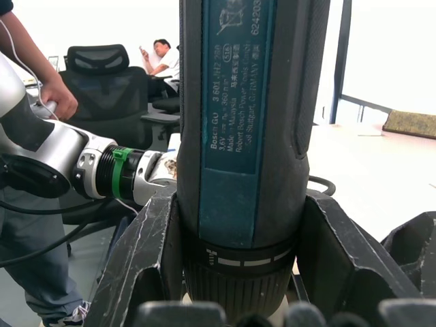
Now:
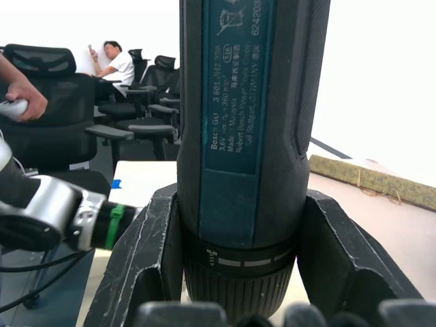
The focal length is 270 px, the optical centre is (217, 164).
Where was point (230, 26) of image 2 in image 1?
moved
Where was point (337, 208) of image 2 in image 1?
on the gripper
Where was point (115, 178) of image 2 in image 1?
[171, 148]
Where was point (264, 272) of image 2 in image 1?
on the gripper
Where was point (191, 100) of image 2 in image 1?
on the gripper
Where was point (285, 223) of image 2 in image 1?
on the gripper
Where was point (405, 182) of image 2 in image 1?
out of view
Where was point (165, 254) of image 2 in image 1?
on the gripper
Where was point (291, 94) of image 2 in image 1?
on the gripper
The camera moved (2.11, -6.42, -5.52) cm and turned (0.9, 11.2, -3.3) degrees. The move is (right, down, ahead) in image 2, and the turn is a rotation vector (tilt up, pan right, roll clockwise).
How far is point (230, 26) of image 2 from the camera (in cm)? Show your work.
Match in image 1: it moved, so can't triangulate
Estimated depth ≈ 5.6 cm
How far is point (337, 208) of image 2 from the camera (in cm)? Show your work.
Match in image 1: it moves with the camera, so can't triangulate
Estimated depth ≈ 7.1 cm
